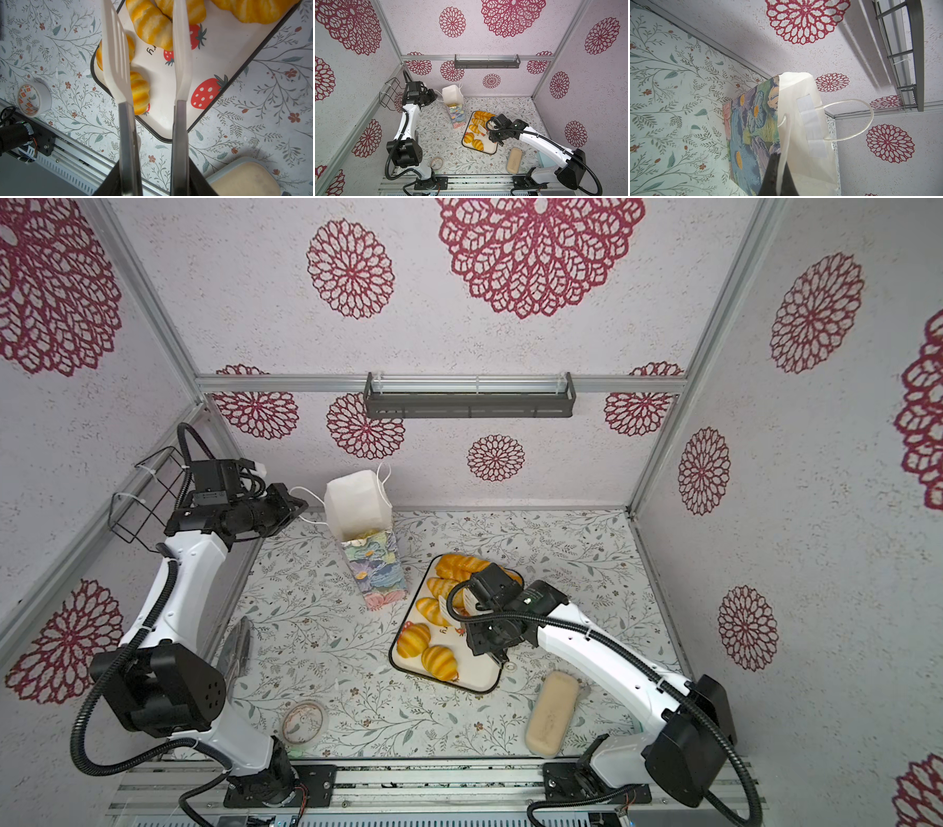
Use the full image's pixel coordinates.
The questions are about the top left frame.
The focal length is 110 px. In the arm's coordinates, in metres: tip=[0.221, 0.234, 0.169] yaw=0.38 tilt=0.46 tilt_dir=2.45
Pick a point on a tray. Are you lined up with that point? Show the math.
Tray: pixel (228, 54)
Spot straight below the gripper: (155, 158)
Offset right in the image ≈ 0.106 m
Offset up in the image ≈ 0.119 m
Image right, in the arm's axes = (cos(yaw), sin(yaw)) = (cos(0.38), sin(0.38)) = (0.929, 0.371)
Image up, in the arm's axes = (-sin(yaw), cos(yaw)) = (-0.371, 0.929)
Move = offset right × image right + offset up × image up = 0.106 × (0.929, 0.371) + 0.119 × (-0.371, 0.929) = (0.054, 0.150) m
Target = tip + move = (0.221, 0.234) + (0.054, 0.150) = (0.275, 0.384) m
Length of the move = √(0.054² + 0.150²) = 0.159 m
Lined up (within 0.02 m)? 0.159 ≥ 0.02, so no
